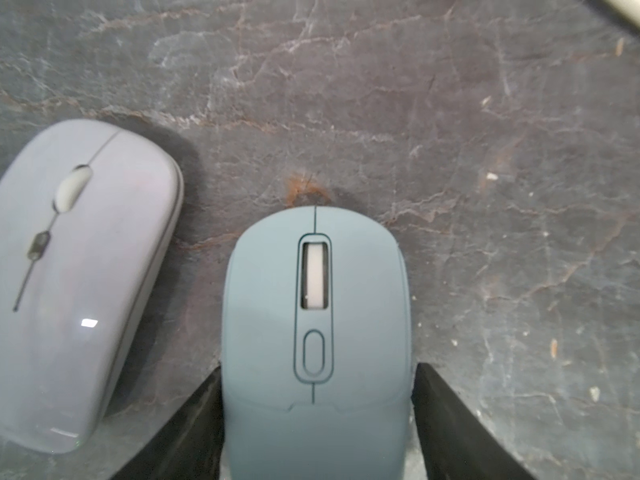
Please estimate the fingertips' distance from the teal wireless mouse @ (316, 333). In centimeters, please. No need to be exact.
3 cm in a straight line.

Euclidean distance, fingertips → the lilac mouse @ (60, 283), in centimeters? No need to be exact.
It measures 9 cm.

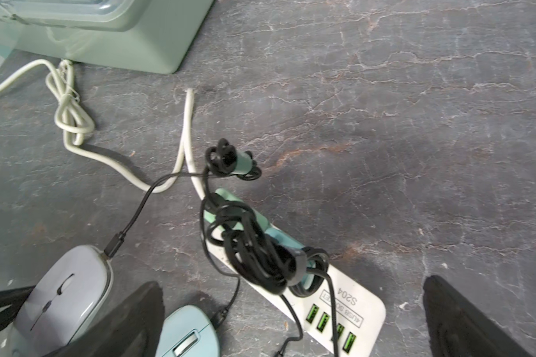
Please estimate the fingertips' distance from the strip @ (372, 317). In centimeters, please. No need to be exact.
13 cm in a straight line.

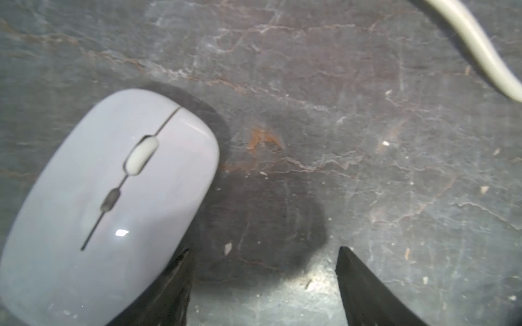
Please estimate the fingertips' distance from the pale lilac mouse @ (113, 203). In centimeters, please. No need to be exact.
7 cm in a straight line.

